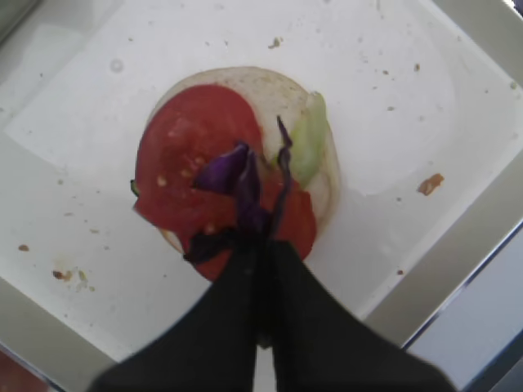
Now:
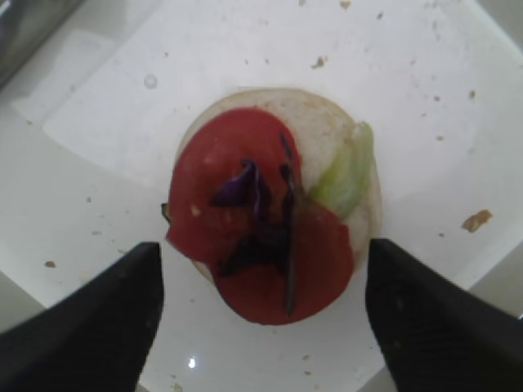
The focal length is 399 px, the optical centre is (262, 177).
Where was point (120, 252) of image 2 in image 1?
[92, 231]
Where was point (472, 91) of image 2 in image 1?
[417, 65]
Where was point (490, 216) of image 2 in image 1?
[442, 178]
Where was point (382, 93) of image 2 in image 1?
[334, 69]
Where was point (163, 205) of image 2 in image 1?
[131, 181]
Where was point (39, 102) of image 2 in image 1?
[9, 90]
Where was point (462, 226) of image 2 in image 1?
[418, 190]
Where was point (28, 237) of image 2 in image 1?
[1, 223]
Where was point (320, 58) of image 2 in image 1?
[276, 39]
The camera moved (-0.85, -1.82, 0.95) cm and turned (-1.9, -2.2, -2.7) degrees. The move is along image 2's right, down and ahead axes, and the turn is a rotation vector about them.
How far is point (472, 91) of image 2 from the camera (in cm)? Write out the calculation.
Same point in image 1: (417, 65)
Lens distortion: small
With the camera's turn undone = (417, 65) rotated by (1.9, 2.2, 2.7) degrees = (442, 57)
Shift in y = 57 - 91 = -34 px
Pixels from centre = 57 - 177 = -120 px
Depth = (focal length * move down - pixels from centre * move ahead) / shift = (399 * (-1.82) - (-120) * 0.95) / (-34) = (-726.18 - (-114)) / (-34) = -612.18 / (-34) = 18.0 cm
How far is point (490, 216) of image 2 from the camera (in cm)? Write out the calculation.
Same point in image 1: (442, 178)
Lens distortion: small
With the camera's turn undone = (442, 178) rotated by (1.9, 2.2, 2.7) degrees = (461, 174)
Shift in y = 174 - 216 = -42 px
Pixels from centre = 174 - 177 = -3 px
Depth = (focal length * move down - pixels from centre * move ahead) / shift = (399 * (-1.82) - (-3) * 0.95) / (-42) = (-726.18 - (-2.85)) / (-42) = -723.33 / (-42) = 17.2 cm
